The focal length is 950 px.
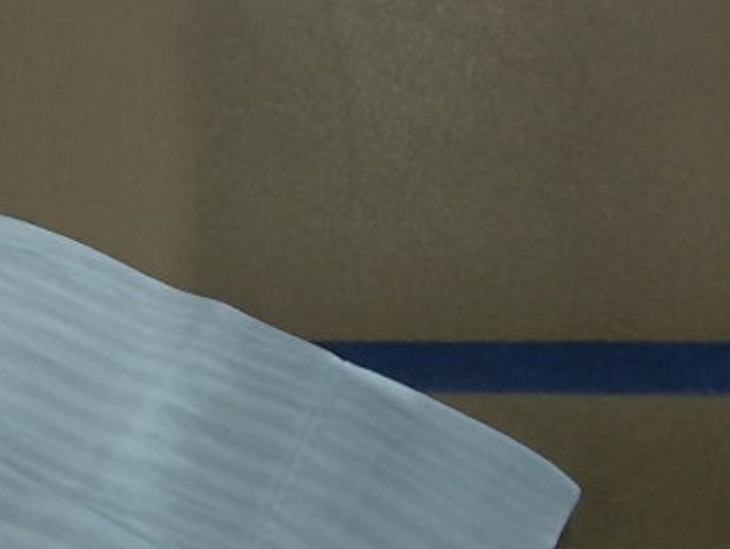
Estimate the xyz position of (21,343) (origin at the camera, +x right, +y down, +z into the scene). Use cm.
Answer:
(-7.0, 1.4, 18.8)

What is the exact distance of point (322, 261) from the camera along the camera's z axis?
0.193 meters

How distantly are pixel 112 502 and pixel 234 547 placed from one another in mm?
25

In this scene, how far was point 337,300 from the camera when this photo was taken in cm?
19.1

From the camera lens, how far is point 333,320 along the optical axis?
0.190m

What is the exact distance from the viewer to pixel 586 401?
18.5 centimetres

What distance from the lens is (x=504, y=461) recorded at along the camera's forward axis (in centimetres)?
18.0

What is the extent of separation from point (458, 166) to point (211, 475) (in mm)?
79

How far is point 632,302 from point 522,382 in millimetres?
26

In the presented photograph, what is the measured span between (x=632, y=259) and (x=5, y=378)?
12.6cm

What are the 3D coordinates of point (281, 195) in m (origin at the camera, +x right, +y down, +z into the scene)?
(-0.017, -0.016, 0.196)

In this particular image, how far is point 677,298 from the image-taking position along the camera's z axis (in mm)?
190

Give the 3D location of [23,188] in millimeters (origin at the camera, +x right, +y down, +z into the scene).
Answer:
(-72, -18, 198)

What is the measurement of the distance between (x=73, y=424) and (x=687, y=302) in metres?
0.122

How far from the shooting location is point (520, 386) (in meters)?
0.186

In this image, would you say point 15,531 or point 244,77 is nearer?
point 15,531

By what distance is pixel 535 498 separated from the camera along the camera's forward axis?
179 mm

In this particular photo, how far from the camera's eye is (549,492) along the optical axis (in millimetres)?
179

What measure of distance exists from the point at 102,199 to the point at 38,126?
0.022 m

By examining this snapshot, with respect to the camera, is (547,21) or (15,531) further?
(547,21)
